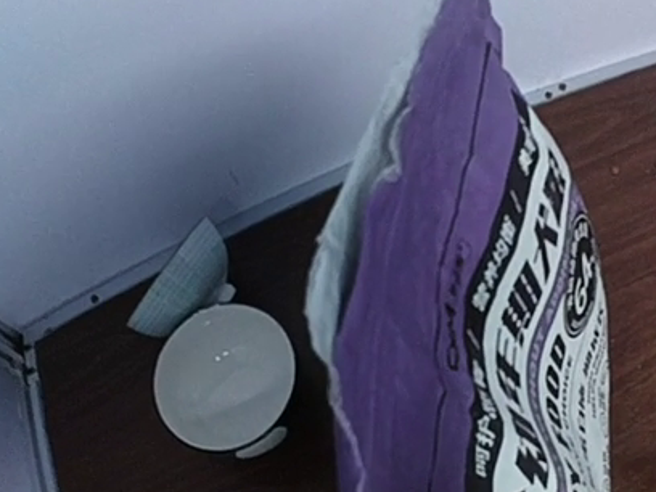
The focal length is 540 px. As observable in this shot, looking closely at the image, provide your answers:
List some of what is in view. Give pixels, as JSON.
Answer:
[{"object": "upright purple printed bag", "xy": [489, 378]}]

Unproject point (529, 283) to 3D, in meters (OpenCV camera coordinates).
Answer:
(0.070, 0.013, 0.179)

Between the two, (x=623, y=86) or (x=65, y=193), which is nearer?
(x=65, y=193)

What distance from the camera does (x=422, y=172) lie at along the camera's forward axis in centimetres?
13.2

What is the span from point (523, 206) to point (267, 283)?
32.6 cm

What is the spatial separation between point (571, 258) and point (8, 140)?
41.1 cm

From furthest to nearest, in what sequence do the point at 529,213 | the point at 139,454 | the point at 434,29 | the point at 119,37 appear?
1. the point at 139,454
2. the point at 119,37
3. the point at 529,213
4. the point at 434,29

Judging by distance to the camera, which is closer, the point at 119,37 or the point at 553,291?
the point at 553,291

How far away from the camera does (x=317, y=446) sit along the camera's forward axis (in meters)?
0.388

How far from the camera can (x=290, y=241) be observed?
50.1 cm

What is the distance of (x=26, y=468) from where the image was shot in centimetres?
43.6

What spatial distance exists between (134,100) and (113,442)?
0.283 meters

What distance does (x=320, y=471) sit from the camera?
0.376m

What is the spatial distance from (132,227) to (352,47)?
26.3 cm

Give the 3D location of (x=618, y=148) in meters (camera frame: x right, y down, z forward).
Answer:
(0.291, -0.105, 0.490)

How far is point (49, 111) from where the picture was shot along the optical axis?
1.260 feet

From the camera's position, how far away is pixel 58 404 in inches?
17.91

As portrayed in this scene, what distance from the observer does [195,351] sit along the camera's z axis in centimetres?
38.5
